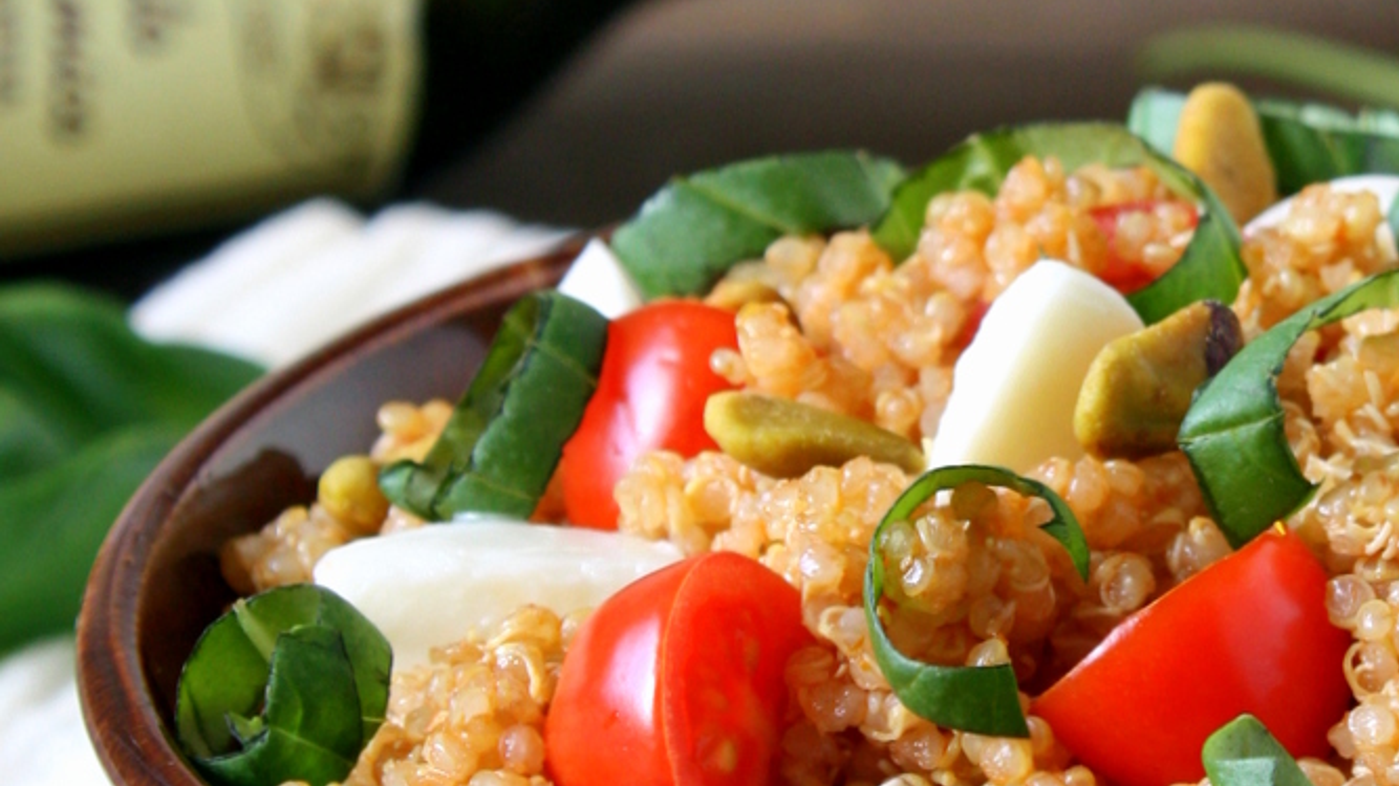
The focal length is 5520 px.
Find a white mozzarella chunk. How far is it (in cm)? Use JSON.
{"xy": [481, 577], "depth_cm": 42.9}
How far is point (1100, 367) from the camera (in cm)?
41.9
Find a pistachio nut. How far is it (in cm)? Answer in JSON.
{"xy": [800, 437], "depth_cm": 42.7}
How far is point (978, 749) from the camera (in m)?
0.403
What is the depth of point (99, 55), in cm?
61.3
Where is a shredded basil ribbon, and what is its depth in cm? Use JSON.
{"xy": [1257, 376], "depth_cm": 41.6}
